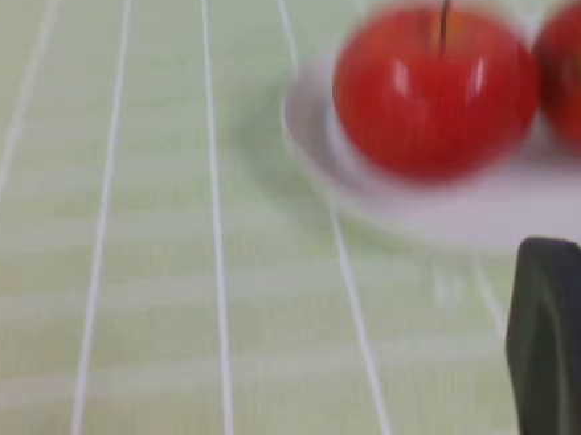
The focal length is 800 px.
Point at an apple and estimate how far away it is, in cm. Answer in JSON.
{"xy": [437, 78], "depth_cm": 29.1}
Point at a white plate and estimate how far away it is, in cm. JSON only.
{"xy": [545, 191], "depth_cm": 32.9}
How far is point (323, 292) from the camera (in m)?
0.293
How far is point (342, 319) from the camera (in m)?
0.282
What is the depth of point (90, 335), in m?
0.284
